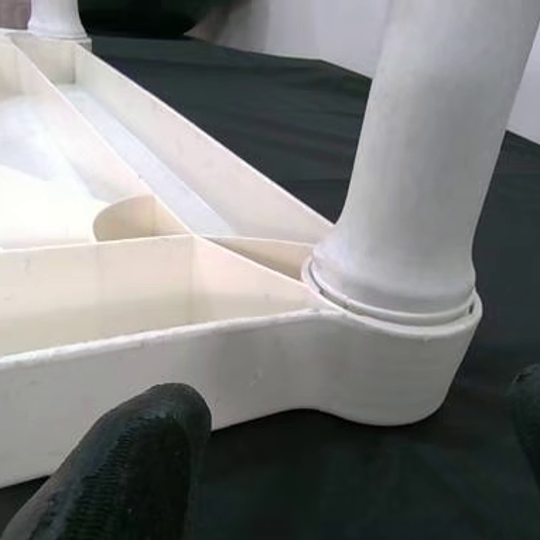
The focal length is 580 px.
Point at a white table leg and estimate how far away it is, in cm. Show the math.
Position in the image: (393, 262)
Edges: (362, 135), (492, 167)
Apparent size = sqrt((492 - 362)**2 + (167 - 135)**2) = 134 px
Actual size ~ 3.4 cm
Distance = focal length * actual size / apparent size = 580 * 3.4 / 134 = 14.7 cm
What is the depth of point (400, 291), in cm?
15.4
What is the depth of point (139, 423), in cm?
8.0
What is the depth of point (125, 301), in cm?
17.6
